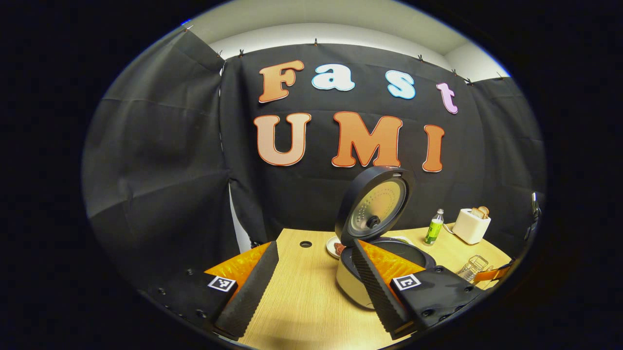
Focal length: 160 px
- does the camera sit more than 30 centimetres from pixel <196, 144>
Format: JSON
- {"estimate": true}
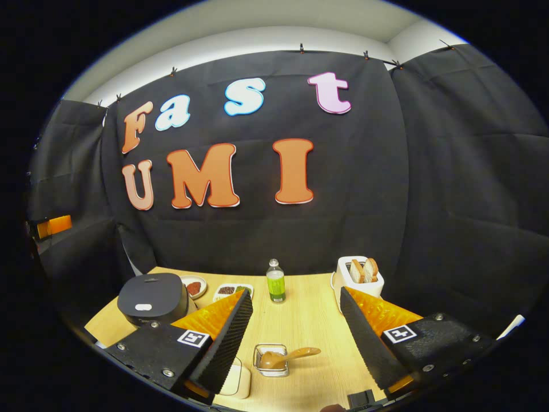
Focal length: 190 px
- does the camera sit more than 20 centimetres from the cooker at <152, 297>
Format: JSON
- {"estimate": true}
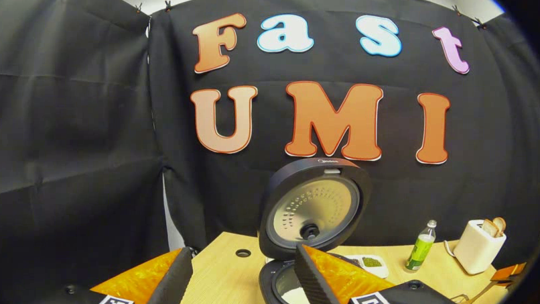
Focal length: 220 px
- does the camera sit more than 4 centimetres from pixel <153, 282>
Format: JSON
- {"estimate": true}
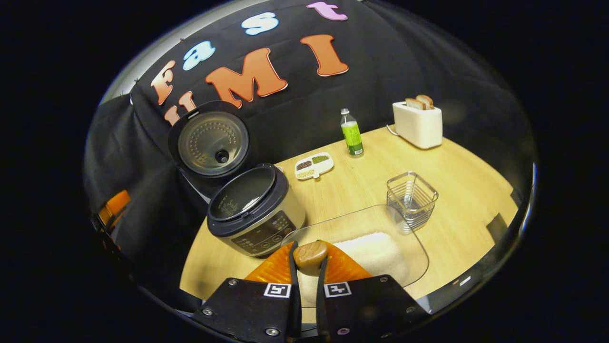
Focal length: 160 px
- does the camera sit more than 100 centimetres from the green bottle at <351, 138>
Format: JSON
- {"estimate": false}
